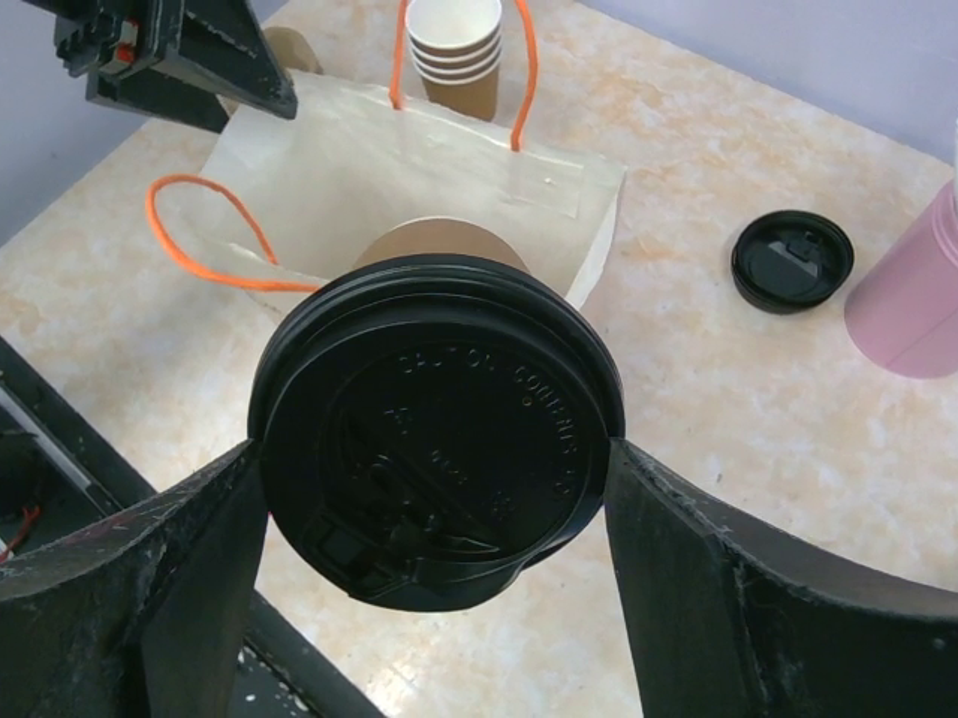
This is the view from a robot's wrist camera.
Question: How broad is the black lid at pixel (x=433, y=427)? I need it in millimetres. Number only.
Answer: 83

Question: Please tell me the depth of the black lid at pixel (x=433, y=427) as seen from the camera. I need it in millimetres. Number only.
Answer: 141

